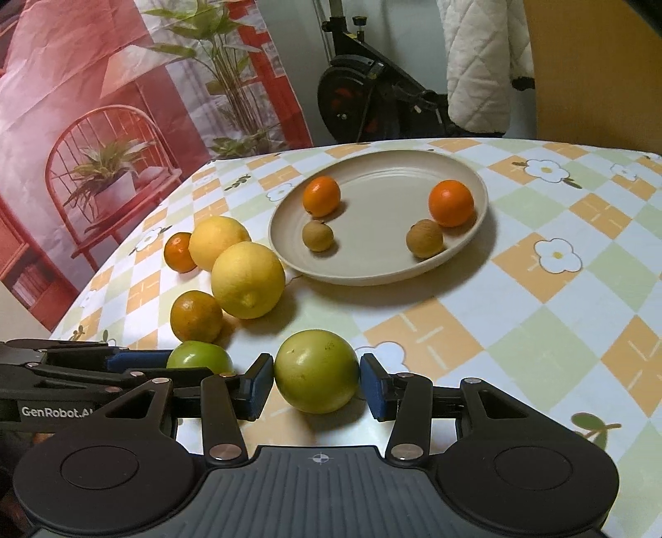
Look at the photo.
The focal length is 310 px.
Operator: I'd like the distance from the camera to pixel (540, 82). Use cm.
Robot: Close to 33.4 cm.
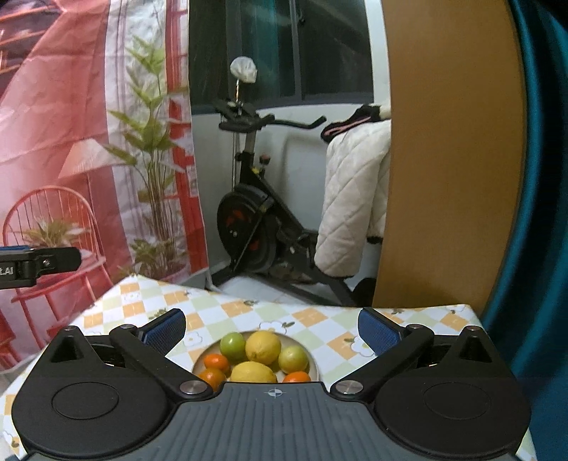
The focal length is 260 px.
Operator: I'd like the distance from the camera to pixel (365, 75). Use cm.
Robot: Close to 107.3 cm.
